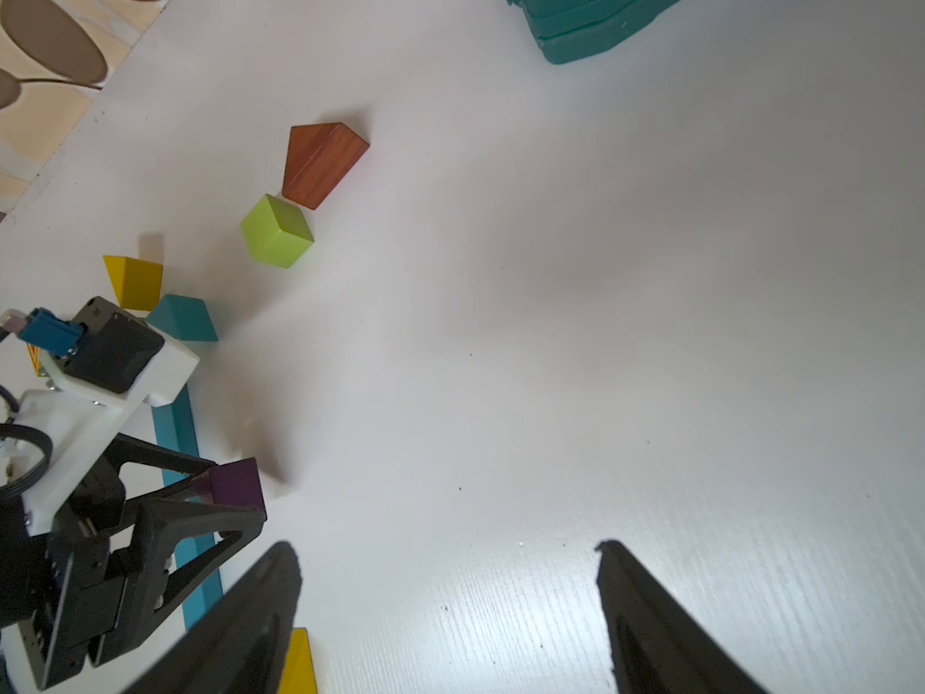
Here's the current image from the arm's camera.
Would the jaws have to travel up or down in the wrist-cam image to be aimed directly at the green cube at column 277, row 232? Use a full sentence. Answer: Judging by the wrist camera, the tool tip reaches alignment with the green cube at column 277, row 232 by moving up.
What is the separation between the fingertips and the purple wedge at column 232, row 482? Use a full sentence. Answer: The Euclidean distance from the gripper fingertips to the purple wedge at column 232, row 482 is 0.209 m.
The green cube at column 277, row 232 is how far from the camera? Use a full sentence. Answer: From where the picture was taken, the green cube at column 277, row 232 is about 0.255 m away.
Is the green cube at column 277, row 232 left or right of the robot hand? Use a full sentence. Answer: Relative to my fingers, the green cube at column 277, row 232 is on my left.
